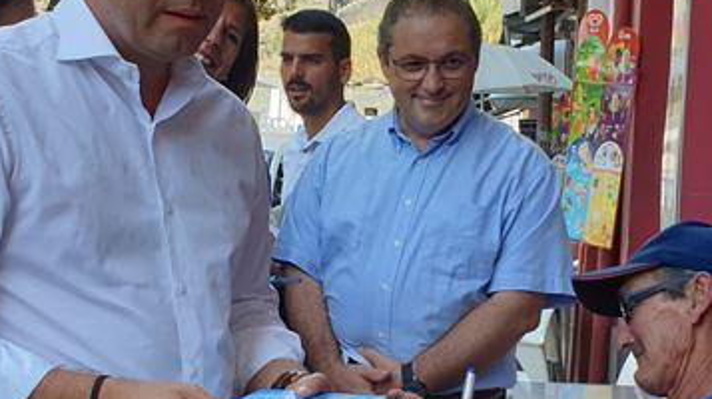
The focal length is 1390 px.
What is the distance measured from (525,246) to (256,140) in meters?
1.60

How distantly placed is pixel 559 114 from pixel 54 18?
12.0 m

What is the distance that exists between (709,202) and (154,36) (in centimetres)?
413

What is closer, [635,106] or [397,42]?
[397,42]

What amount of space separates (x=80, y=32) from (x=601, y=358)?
734cm

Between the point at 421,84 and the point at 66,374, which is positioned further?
the point at 421,84

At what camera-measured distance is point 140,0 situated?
2073 mm

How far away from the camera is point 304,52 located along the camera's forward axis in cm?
572

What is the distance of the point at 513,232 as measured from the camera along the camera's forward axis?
3.91 m

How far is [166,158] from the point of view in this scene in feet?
7.11

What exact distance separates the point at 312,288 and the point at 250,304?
60.2 inches

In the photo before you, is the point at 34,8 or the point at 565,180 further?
the point at 565,180

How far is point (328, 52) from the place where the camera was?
5760mm

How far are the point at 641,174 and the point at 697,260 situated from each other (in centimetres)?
560

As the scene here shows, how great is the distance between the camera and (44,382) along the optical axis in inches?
73.3

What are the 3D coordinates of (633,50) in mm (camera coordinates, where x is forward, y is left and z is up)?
(8003, -1600, 856)

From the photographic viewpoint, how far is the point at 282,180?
7.53 meters

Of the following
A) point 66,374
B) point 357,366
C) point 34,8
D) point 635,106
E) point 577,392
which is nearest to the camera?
point 66,374

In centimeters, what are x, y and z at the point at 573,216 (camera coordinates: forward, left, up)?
(835, -131, -10)

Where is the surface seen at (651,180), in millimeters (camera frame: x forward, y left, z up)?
(8104, -1731, 111)

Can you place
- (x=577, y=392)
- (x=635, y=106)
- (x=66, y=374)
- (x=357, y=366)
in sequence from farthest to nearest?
(x=635, y=106), (x=577, y=392), (x=357, y=366), (x=66, y=374)

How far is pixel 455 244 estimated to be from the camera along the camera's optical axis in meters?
3.89

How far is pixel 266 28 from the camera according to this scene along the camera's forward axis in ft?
199
